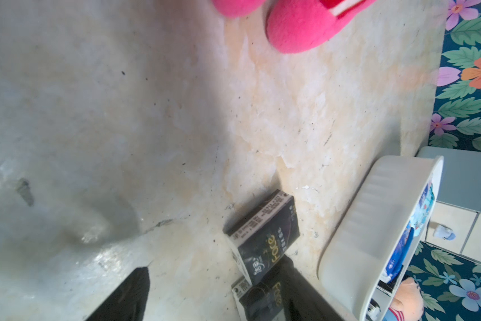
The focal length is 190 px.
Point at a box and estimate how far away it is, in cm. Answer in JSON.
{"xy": [265, 232], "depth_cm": 14.1}
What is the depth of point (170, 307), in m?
0.137
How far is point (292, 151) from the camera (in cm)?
17.6
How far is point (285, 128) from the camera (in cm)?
16.2
